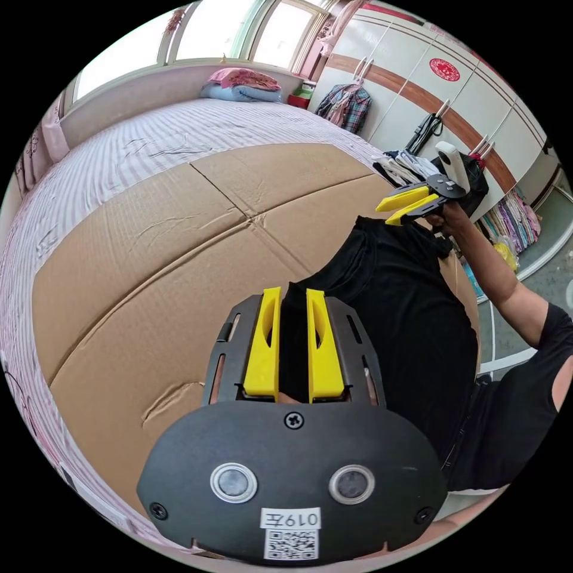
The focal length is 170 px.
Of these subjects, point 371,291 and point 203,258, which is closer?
point 203,258

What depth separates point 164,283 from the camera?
7.44 inches

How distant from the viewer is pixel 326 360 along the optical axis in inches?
2.89

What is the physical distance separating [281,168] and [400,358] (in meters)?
0.496

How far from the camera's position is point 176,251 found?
21.0 cm

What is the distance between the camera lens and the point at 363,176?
0.507 meters

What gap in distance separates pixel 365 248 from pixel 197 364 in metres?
0.336

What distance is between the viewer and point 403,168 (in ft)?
1.793

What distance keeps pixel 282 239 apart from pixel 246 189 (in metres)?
0.144

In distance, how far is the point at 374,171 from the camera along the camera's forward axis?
0.637 m

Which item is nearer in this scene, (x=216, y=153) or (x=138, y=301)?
(x=138, y=301)

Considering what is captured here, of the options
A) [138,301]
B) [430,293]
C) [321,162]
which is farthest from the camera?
[321,162]

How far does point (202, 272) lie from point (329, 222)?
25.8 cm

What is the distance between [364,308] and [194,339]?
0.801ft

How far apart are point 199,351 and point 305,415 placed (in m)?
0.169

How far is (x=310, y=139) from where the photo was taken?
58.9cm

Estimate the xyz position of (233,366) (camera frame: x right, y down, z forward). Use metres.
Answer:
(-0.025, 0.034, 0.070)

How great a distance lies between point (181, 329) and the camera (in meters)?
0.176

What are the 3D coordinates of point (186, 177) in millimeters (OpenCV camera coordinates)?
(-219, -244, 273)

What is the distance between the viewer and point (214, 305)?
0.199m

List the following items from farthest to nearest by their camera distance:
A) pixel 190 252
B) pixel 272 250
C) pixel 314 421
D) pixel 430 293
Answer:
1. pixel 430 293
2. pixel 272 250
3. pixel 190 252
4. pixel 314 421

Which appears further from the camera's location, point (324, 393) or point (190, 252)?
point (190, 252)

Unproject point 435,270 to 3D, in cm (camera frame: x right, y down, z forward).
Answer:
(40.9, -5.8, 35.8)
